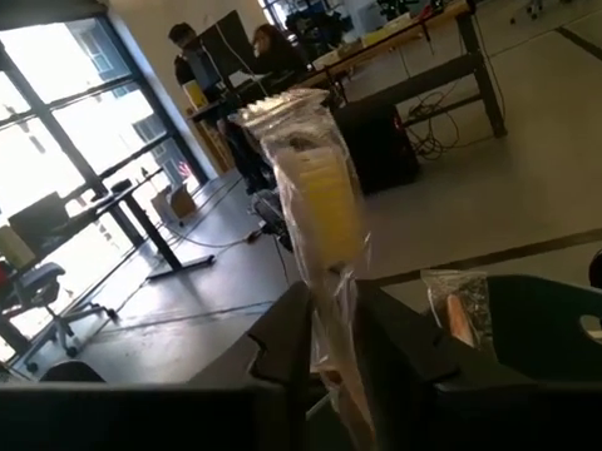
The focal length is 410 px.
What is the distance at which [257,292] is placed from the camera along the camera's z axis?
2323mm

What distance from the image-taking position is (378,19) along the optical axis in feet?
10.651

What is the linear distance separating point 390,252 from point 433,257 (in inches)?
9.69

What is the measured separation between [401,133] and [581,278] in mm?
1564

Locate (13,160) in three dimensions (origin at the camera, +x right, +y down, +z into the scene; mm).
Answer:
(-2441, -549, 3393)

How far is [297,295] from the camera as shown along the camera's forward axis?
3.71 inches

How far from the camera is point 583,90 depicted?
8.631 feet

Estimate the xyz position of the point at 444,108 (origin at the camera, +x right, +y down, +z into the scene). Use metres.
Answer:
(1.014, -0.830, 2.871)

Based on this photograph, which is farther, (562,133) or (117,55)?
(117,55)

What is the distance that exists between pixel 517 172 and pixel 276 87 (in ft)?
5.441

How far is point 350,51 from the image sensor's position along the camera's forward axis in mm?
2748

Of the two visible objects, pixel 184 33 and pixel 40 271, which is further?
pixel 184 33

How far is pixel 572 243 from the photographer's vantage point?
153.8 cm

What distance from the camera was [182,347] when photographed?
2.190 meters

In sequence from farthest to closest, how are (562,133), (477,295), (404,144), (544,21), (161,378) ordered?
(544,21) → (404,144) → (562,133) → (161,378) → (477,295)

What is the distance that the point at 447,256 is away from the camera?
5.992ft

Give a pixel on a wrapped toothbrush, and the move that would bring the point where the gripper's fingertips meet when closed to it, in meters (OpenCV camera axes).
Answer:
(320, 214), offset (-0.005, -0.021, -0.009)

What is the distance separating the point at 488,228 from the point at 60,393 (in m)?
2.024
